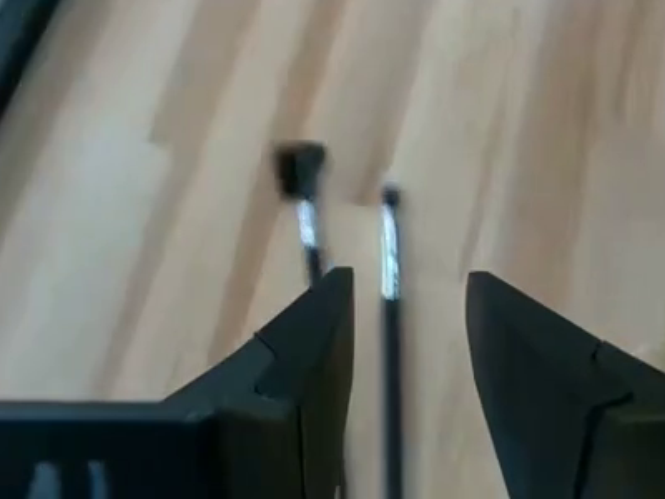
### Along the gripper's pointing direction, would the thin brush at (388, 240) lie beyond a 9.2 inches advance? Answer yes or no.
no

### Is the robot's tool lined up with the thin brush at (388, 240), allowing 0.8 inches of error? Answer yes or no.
no

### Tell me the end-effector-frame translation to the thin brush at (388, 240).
left by 0.1 inches, down by 1.4 inches, forward by 4.4 inches

